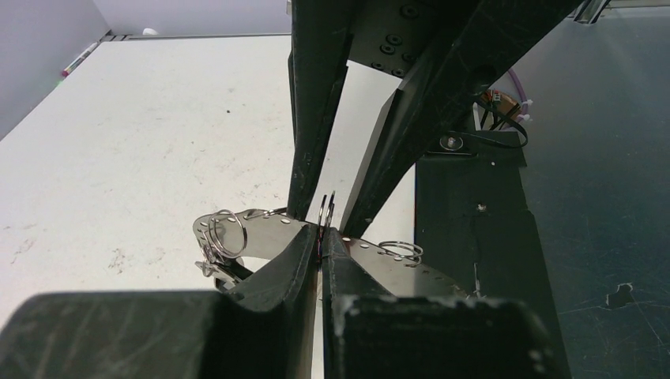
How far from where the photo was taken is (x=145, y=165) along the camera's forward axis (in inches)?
20.11

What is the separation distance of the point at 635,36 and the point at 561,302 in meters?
0.533

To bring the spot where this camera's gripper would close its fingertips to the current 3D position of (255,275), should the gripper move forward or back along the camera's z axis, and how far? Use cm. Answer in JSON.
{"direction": "back", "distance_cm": 6.0}

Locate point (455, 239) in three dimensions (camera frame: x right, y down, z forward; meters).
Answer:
(0.136, 0.051, 0.379)

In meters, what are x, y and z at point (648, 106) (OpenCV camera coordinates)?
(0.442, -0.123, 0.474)

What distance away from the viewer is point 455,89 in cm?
10.4

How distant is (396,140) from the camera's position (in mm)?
117

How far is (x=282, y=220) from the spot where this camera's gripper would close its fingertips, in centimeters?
1.9

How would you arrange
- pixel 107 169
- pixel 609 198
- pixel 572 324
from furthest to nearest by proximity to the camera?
pixel 107 169, pixel 609 198, pixel 572 324

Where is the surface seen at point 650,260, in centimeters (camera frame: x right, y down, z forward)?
(32.3, 6.8, 34.4)

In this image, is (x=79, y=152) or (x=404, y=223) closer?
(x=404, y=223)

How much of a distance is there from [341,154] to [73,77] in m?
0.615

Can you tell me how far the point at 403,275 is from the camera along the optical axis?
0.533ft

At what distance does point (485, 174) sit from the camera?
0.427m

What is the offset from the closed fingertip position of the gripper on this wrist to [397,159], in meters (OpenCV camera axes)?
(0.028, -0.029, -0.029)

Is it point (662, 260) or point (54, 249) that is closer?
point (662, 260)

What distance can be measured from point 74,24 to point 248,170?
63.0 cm

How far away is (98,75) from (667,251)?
94.1cm

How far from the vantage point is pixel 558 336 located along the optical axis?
30.8 centimetres

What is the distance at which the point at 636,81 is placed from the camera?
50.7 cm

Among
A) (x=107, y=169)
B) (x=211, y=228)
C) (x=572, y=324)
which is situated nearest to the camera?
(x=211, y=228)

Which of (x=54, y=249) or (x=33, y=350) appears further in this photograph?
(x=54, y=249)

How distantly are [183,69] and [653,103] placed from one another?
775 millimetres

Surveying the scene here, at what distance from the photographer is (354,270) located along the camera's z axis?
0.094 m

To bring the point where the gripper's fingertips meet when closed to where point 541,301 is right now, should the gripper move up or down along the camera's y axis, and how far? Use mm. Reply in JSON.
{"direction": "down", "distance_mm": 87}

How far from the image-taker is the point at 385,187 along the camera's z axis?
0.420 feet

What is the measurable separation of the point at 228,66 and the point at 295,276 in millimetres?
650
